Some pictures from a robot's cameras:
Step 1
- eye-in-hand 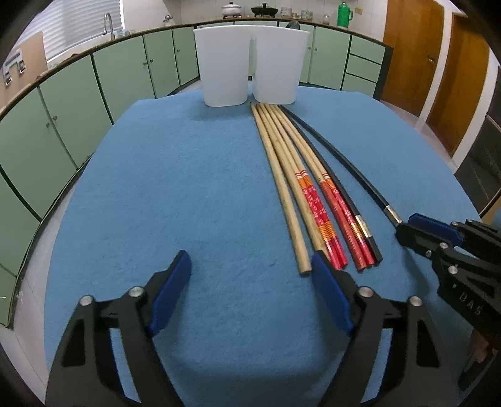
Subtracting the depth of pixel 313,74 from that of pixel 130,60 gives -683 millimeters.
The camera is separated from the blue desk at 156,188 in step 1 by 154 millimeters.
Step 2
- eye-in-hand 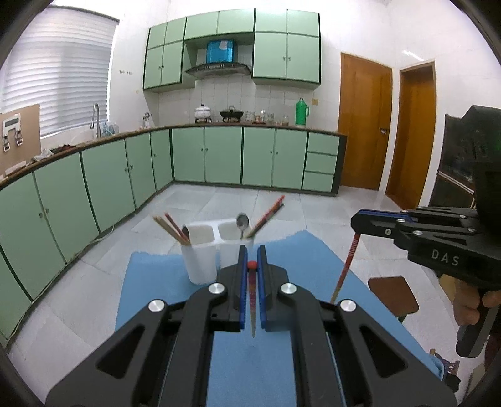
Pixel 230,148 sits 2166 millimeters from the camera.
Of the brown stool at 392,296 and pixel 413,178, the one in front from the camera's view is the brown stool at 392,296.
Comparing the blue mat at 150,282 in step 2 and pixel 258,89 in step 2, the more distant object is pixel 258,89 in step 2.
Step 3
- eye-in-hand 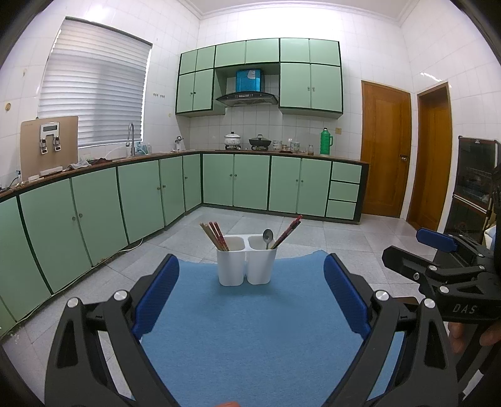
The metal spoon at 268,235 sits 497 millimeters from the camera.
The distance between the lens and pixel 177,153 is 1947 millimeters.
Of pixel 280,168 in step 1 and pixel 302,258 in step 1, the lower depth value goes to pixel 302,258 in step 1.
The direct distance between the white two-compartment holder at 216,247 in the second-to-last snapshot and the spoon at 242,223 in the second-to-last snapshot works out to 84 millimeters.
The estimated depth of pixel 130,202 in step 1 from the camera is 145 millimeters.
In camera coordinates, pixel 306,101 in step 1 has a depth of 270 millimeters.
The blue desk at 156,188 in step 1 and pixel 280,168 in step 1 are 111 millimeters apart.
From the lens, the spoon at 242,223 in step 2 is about 409 millimeters away.
